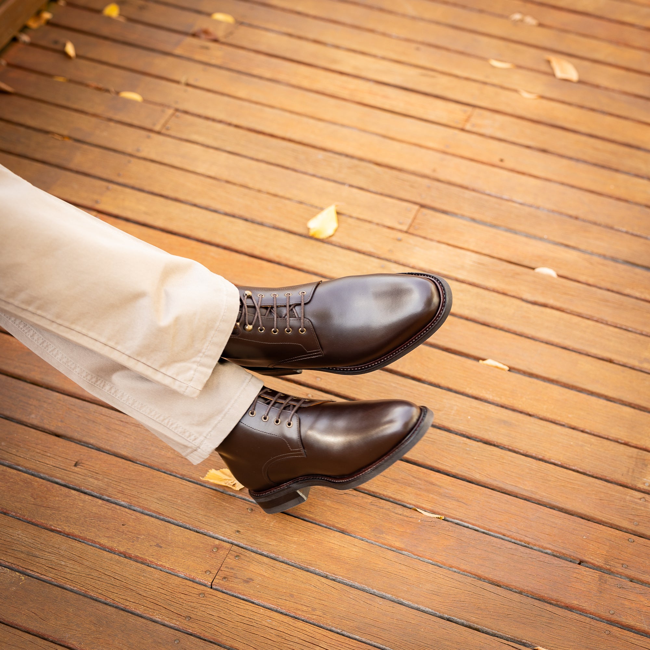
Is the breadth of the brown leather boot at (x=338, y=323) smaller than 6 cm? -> no
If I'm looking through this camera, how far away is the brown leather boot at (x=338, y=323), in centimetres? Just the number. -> 110.0
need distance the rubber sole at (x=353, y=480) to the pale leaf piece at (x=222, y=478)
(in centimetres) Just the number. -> 20.7
